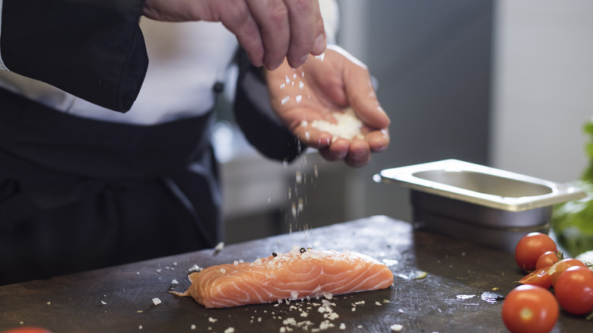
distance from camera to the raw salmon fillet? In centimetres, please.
63.4
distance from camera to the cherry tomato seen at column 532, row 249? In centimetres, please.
66.6
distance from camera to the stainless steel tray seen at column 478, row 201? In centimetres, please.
70.4
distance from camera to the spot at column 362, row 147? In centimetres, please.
70.9
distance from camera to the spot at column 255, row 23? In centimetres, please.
58.2
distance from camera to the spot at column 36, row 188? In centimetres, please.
70.4
